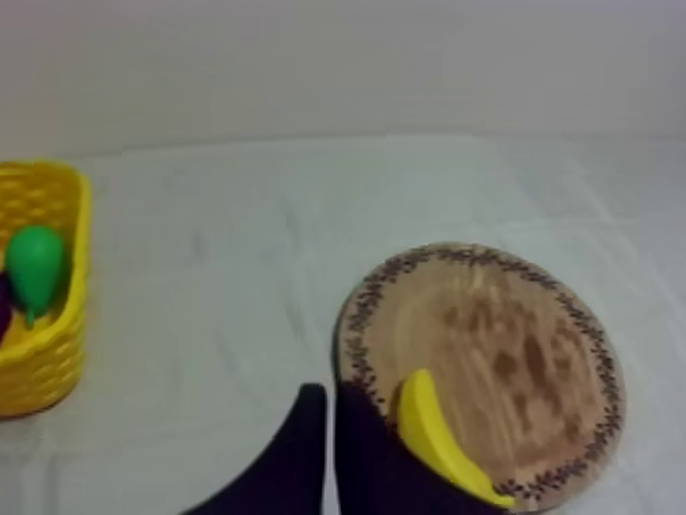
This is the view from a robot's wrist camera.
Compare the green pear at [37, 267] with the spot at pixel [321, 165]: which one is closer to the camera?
The green pear at [37, 267]
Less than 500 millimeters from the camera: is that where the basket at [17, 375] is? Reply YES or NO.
YES
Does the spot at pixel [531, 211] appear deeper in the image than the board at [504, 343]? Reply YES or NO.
YES
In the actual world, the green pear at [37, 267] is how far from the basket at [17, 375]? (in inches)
4.9 inches
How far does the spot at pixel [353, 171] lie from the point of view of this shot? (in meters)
0.678 meters
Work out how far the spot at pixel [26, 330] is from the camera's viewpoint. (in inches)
16.9 inches
